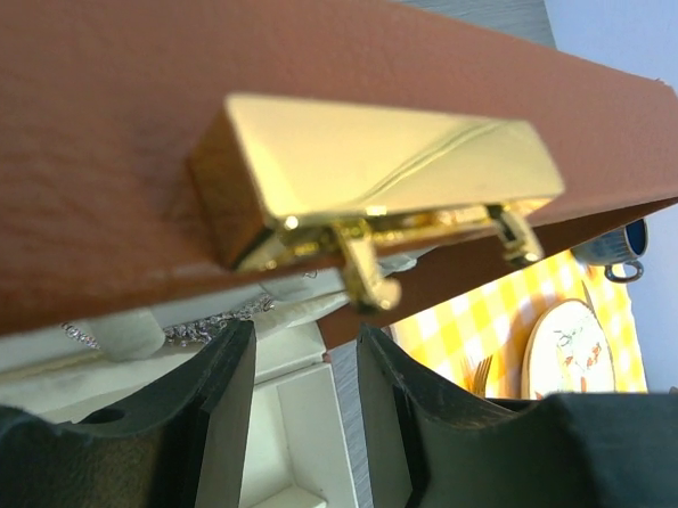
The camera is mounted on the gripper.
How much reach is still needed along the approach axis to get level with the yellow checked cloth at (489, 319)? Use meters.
0.152 m.
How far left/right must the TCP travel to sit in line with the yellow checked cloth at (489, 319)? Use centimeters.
Right by 16.8 cm.
